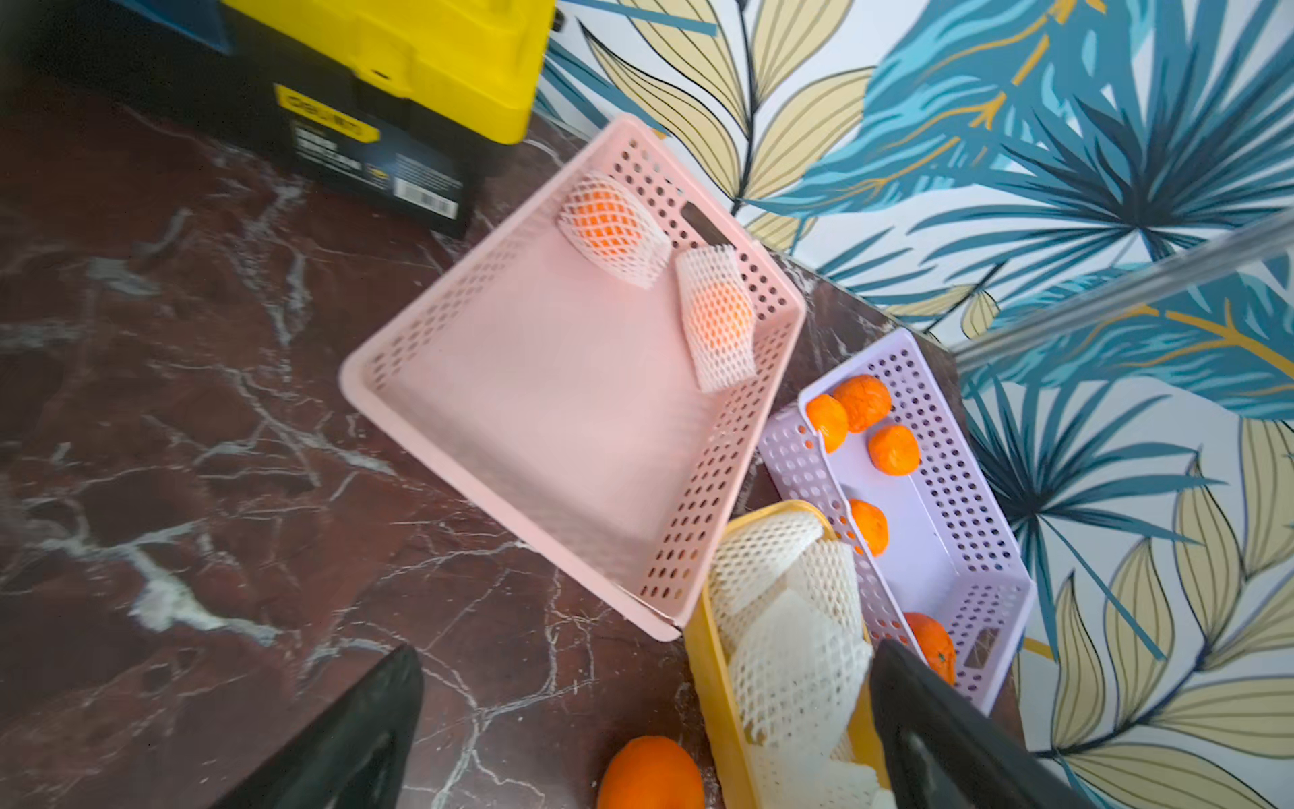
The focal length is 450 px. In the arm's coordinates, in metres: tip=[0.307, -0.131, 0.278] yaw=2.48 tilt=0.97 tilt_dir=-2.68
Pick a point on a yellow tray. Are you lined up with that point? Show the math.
Yellow tray: pixel (707, 661)
Where the gripper would land if it went straight down: (434, 614)
Offset right in the picture ≈ 0.190 m
Offset up in the picture ≈ -0.034 m
Picture right, in the arm's axes = (cos(yaw), sin(yaw)) = (cos(2.48), sin(2.48)) = (-0.789, 0.614)
Picture up, in the arm's axes = (-sin(yaw), cos(yaw)) = (-0.614, -0.789)
Move = offset right × picture right + offset up × picture up = 0.190 × (-0.789, 0.614) + (-0.034) × (-0.614, -0.789) = (-0.129, 0.143) m
Target = tip + move = (0.307, -0.131) + (-0.129, 0.143) = (0.178, 0.012) m
Length of the move = √((-0.129)² + 0.143²) = 0.193 m
Lined up (within 0.02 m)? 0.193 ≥ 0.02, so no
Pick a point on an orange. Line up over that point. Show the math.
Orange: pixel (654, 776)
Where the gripper would land if it went straight down: (434, 614)
Offset right in the picture ≈ 0.142 m
Offset up in the picture ≈ -0.095 m
Picture right, in the arm's axes = (cos(yaw), sin(yaw)) = (cos(2.48), sin(2.48)) = (-0.789, 0.614)
Picture up, in the arm's axes = (-sin(yaw), cos(yaw)) = (-0.614, -0.789)
Move = offset right × picture right + offset up × picture up = 0.142 × (-0.789, 0.614) + (-0.095) × (-0.614, -0.789) = (-0.054, 0.162) m
Target = tip + move = (0.307, -0.131) + (-0.054, 0.162) = (0.253, 0.031) m
Length of the move = √((-0.054)² + 0.162²) = 0.171 m
Already lined up (within 0.02 m)? 0.171 ≥ 0.02, so no
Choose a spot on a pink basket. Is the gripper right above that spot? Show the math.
Pink basket: pixel (528, 377)
Where the gripper would land if it went straight down: (434, 614)
Offset right in the picture ≈ 0.045 m
Offset up in the picture ≈ 0.170 m
Picture right, in the arm's axes = (cos(yaw), sin(yaw)) = (cos(2.48), sin(2.48)) = (-0.789, 0.614)
Picture up, in the arm's axes = (-sin(yaw), cos(yaw)) = (-0.614, -0.789)
Move = offset right × picture right + offset up × picture up = 0.045 × (-0.789, 0.614) + 0.170 × (-0.614, -0.789) = (-0.140, -0.107) m
Target = tip + move = (0.307, -0.131) + (-0.140, -0.107) = (0.167, -0.238) m
Length of the move = √((-0.140)² + (-0.107)²) = 0.176 m
Lined up (within 0.02 m)? 0.176 ≥ 0.02, so no
